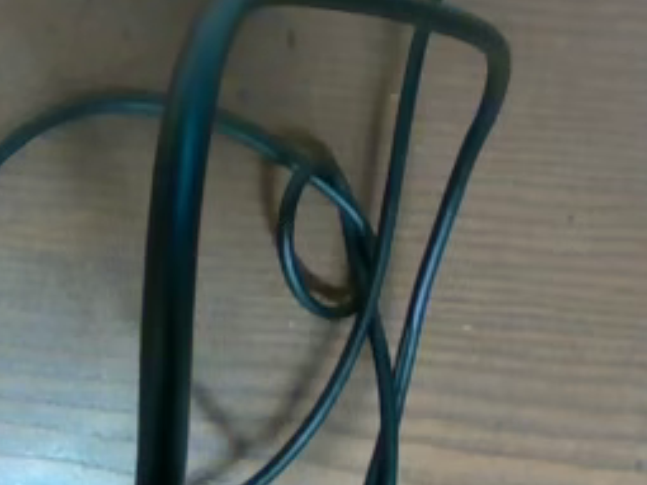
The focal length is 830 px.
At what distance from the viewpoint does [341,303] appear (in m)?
0.260

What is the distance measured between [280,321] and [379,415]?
43 mm

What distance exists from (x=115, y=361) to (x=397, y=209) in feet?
0.323

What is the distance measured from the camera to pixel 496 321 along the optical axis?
0.276m

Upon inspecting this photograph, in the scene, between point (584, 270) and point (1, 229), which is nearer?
point (1, 229)

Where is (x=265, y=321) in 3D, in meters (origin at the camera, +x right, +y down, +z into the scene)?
(-0.018, 0.024, 0.252)

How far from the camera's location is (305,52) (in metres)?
0.261

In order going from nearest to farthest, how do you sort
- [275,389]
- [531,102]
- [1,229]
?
[1,229]
[275,389]
[531,102]

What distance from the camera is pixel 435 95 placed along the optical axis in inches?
10.78

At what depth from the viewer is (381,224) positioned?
0.263 metres

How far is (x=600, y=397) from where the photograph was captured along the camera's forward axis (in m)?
0.286

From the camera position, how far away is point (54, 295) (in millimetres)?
231

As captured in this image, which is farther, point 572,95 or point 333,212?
point 572,95

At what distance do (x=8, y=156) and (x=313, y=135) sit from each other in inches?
3.65

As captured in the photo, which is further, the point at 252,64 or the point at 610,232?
the point at 610,232

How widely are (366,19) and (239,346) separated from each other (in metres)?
0.110

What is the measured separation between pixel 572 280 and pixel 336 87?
0.099 meters

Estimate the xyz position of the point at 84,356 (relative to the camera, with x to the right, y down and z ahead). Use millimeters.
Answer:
(-70, 33, 233)

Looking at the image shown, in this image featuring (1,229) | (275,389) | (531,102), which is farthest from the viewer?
(531,102)

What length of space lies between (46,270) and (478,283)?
13.5cm

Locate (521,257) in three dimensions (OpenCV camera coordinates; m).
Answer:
(0.061, 0.005, 0.280)

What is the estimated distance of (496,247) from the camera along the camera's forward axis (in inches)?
10.93

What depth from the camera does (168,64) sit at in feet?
0.809
